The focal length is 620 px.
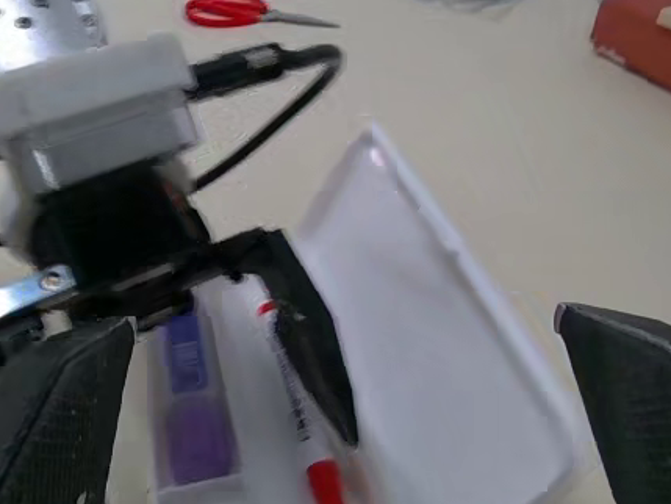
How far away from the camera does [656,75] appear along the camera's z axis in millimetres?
552

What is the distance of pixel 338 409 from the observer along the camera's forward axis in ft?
0.640

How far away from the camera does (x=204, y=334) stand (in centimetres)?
30.1

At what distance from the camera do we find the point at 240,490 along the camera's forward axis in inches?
9.91

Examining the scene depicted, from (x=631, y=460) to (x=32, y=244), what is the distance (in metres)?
0.173

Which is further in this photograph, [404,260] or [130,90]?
[404,260]

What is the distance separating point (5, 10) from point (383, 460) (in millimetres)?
224

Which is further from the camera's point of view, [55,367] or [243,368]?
[243,368]

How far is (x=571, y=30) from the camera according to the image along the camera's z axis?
2.166 ft

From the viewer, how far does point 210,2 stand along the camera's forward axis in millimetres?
683

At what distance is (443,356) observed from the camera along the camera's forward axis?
0.765 feet

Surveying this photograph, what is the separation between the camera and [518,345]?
0.199m

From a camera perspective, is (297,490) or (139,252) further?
(297,490)

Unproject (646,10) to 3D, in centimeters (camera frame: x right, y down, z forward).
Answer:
(26.9, -20.9, 55.3)

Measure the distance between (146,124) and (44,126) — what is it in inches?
1.02

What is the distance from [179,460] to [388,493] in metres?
0.090

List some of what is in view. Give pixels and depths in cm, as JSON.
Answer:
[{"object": "purple marker", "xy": [191, 401], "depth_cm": 27.5}]

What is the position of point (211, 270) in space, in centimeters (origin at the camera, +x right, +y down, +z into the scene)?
(-4.3, 0.6, 21.1)
